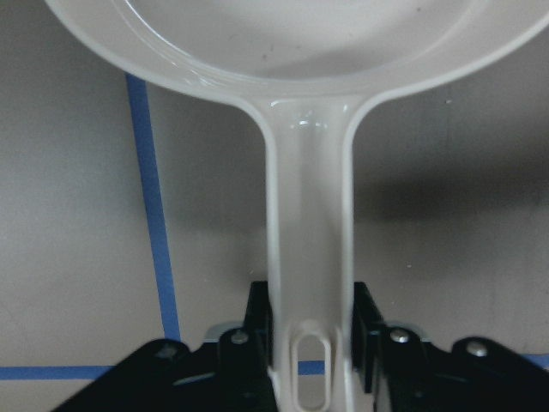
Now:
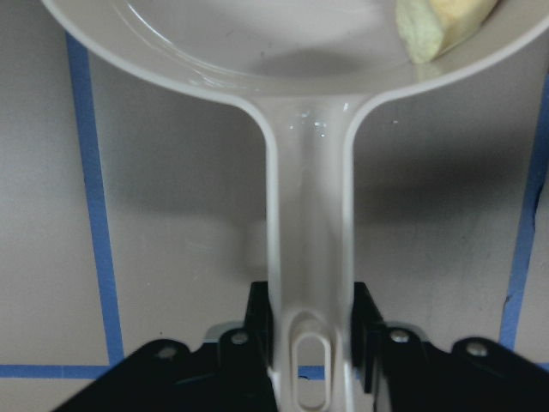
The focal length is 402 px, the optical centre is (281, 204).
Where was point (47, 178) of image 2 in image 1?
[106, 179]
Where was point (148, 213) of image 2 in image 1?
[204, 209]
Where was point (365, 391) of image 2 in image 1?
on the gripper
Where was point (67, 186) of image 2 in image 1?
[125, 186]
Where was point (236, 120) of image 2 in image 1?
hidden
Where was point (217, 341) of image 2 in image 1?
on the gripper
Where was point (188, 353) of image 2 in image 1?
on the gripper
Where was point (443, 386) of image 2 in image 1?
on the gripper
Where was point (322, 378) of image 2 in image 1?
hidden
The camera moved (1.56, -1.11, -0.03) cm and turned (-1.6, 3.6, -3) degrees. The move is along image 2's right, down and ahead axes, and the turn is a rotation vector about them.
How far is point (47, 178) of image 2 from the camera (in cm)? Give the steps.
Match in image 1: (106, 179)
Lens distortion: small
Without the rotation = (106, 179) rotated by (1.6, -3.6, 3) degrees = (77, 157)
Disparity in x = 77 - 47 = 30 px
Pixels from centre = 77 - 281 = -204 px
Depth = (focal length * move right - pixels from centre * move ahead) / disparity = (402 * 1.56 - (-204) * (-0.03)) / 30 = (627.12 - 6.12) / 30 = 621 / 30 = 20.7 cm
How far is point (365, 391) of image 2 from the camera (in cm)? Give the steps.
Match in image 1: it moves with the camera, so can't triangulate
Depth ~ 12.1 cm
